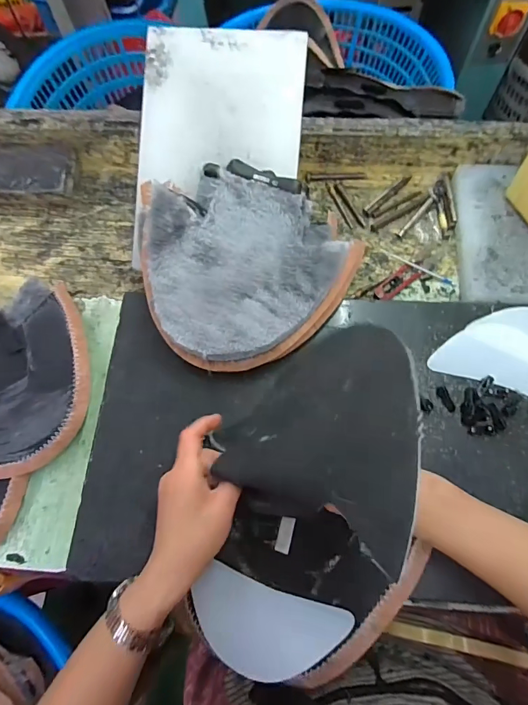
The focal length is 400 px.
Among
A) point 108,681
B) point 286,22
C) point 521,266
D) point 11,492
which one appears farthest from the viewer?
point 286,22

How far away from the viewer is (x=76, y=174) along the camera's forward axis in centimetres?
59.4

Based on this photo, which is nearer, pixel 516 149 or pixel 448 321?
pixel 448 321

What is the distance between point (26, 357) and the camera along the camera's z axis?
0.462 m

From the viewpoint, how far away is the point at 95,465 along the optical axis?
413 mm

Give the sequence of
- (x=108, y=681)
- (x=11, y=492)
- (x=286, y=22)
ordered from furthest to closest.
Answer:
(x=286, y=22)
(x=11, y=492)
(x=108, y=681)

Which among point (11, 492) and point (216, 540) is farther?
point (11, 492)

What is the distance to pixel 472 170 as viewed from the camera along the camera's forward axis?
0.540 meters

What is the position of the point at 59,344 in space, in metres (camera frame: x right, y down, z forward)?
(-0.235, -0.009, 0.466)

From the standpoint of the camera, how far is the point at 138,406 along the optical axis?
0.441m

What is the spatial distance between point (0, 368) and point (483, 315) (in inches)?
21.60

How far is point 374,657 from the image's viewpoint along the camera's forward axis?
1.338ft

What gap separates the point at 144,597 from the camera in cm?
30.3

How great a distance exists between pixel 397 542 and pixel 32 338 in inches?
17.34

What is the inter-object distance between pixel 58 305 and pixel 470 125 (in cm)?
56.3

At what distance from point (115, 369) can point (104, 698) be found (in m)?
0.290

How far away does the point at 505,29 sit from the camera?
974mm

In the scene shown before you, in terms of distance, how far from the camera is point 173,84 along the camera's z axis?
1.633 feet

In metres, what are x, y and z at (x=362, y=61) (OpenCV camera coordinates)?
(0.227, -0.674, 0.937)

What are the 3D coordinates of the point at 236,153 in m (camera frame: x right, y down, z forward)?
(-0.034, -0.243, 0.494)

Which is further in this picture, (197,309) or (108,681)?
(197,309)

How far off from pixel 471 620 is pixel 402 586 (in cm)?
12.8

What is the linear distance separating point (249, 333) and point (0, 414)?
0.277 meters
